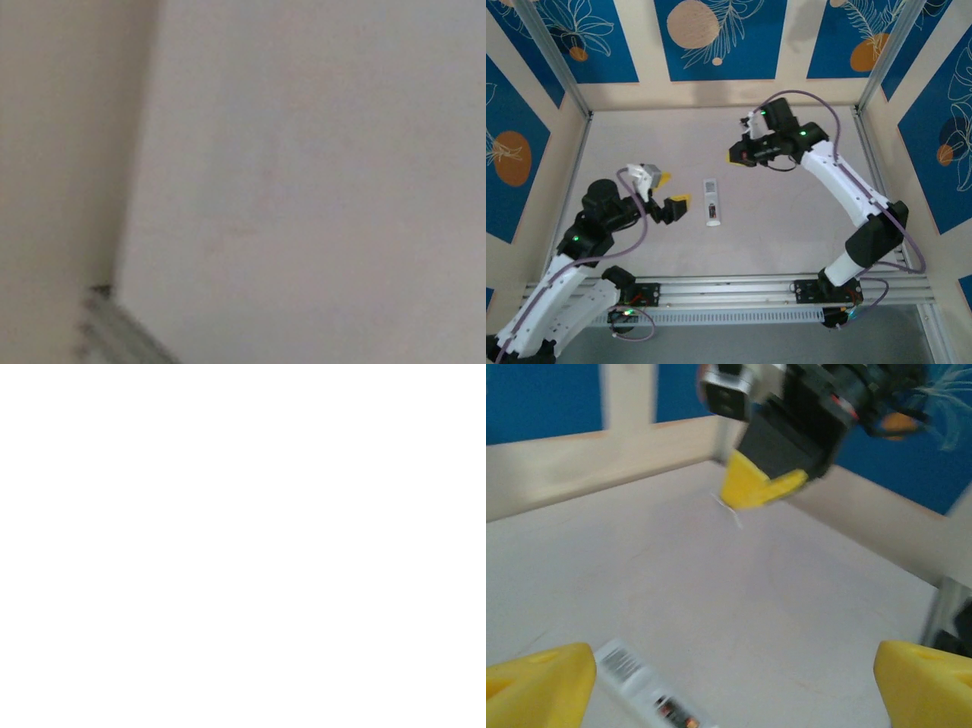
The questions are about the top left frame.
Which one is more distant from the lens: the surface at [71, 246] or the surface at [481, 281]?
surface at [71, 246]

When you look at this photo, can you tell me which of the two, the surface at [232, 51] or the surface at [113, 146], is positioned farther away from the camera that took it?
surface at [113, 146]

Now determine: the surface at [74, 13] or the surface at [264, 297], which is farther from the camera?
surface at [74, 13]

